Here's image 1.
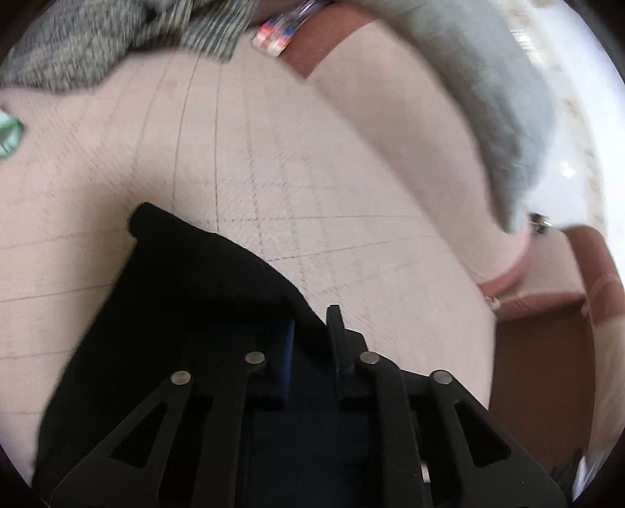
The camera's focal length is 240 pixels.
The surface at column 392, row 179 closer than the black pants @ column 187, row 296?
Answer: No.
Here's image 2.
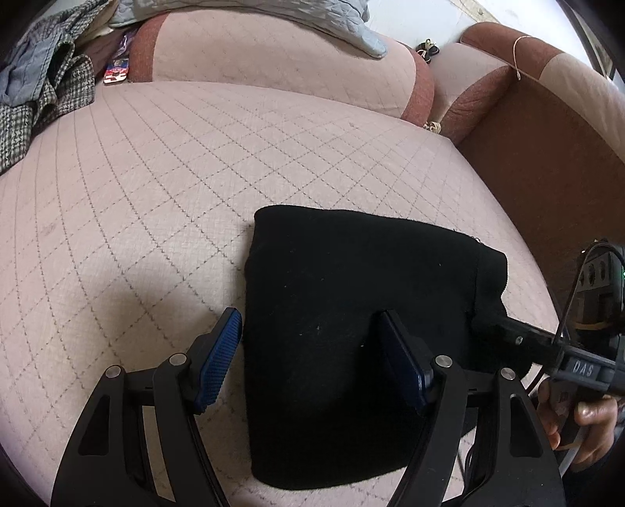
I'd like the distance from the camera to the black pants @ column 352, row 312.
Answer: ~0.120 metres.
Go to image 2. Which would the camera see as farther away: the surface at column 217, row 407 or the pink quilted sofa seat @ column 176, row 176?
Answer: The pink quilted sofa seat @ column 176, row 176.
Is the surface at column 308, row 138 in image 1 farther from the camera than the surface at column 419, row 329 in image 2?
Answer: Yes.
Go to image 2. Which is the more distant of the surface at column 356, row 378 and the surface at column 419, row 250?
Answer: The surface at column 419, row 250.
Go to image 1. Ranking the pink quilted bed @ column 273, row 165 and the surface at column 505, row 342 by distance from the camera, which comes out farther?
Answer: The surface at column 505, row 342.
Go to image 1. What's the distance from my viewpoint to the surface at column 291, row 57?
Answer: ~0.310 metres.
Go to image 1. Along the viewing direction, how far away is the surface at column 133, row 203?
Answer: ~0.128 metres.
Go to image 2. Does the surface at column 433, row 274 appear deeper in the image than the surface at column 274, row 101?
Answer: No.
